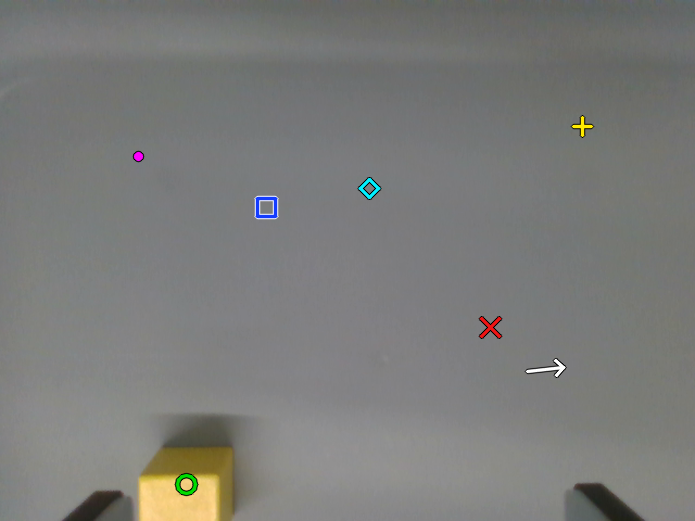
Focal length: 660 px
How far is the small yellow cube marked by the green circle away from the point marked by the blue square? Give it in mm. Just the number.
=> 161
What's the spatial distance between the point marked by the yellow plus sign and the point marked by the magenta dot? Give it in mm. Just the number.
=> 261
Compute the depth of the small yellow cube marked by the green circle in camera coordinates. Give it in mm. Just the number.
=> 359
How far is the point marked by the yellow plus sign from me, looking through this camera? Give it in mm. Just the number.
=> 393
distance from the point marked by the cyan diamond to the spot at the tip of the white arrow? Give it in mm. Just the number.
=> 159
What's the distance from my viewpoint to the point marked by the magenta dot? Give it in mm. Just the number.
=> 391
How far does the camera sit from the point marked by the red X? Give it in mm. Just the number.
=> 400
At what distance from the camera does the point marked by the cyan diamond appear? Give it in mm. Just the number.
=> 393
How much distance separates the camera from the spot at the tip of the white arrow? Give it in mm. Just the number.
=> 403
